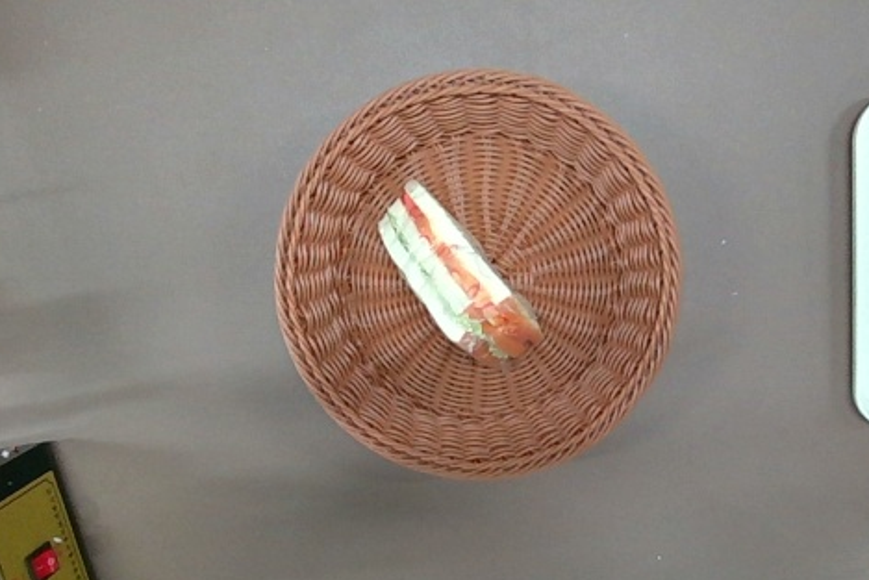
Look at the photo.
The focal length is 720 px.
> How wide must the gripper open to fit around the woven basket at (345, 365) (mm)?
288
> Which of the two, the wedge at (458, 273) or the woven basket at (345, 365), is further from the camera?
woven basket
